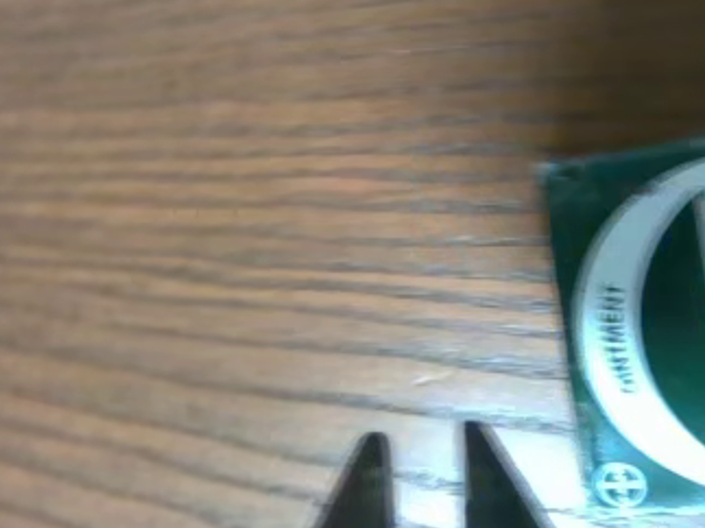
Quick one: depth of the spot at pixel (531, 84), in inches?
5.6 inches
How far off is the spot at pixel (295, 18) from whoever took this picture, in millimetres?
159 millimetres
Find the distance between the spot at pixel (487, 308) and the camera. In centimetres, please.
15.0 centimetres
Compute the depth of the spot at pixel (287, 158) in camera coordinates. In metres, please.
0.164 metres
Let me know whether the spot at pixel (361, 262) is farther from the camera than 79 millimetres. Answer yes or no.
Yes
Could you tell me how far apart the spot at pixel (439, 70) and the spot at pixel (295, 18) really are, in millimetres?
36 millimetres
